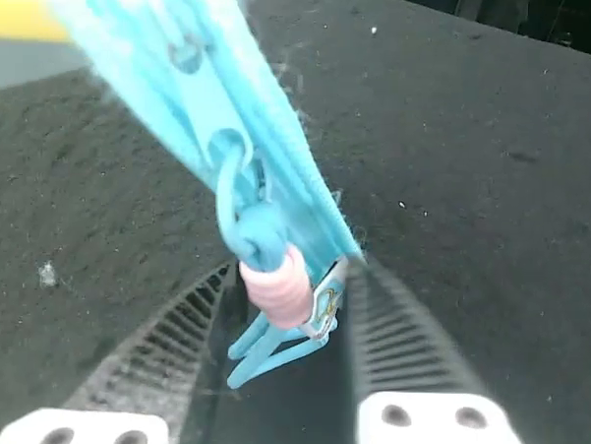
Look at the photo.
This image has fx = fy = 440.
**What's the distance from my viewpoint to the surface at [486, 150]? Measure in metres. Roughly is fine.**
about 0.32m

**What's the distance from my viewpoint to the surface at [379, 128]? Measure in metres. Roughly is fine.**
about 0.34m

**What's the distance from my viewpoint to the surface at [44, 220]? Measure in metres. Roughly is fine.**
about 0.30m

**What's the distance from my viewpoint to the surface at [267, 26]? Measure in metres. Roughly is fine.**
about 0.43m

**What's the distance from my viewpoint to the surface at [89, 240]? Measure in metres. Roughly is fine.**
about 0.29m

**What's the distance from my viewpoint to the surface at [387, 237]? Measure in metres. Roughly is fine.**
about 0.28m

